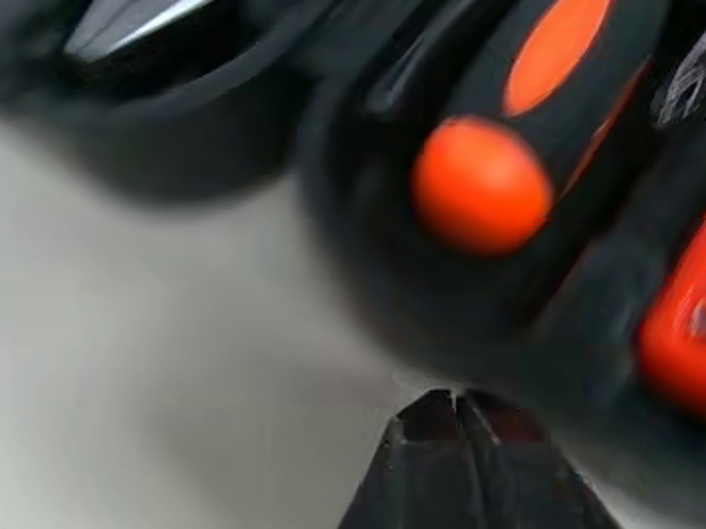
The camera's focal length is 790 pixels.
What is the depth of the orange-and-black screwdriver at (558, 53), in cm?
13.1
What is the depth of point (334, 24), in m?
0.13
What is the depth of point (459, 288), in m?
0.12
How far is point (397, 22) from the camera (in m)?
0.13
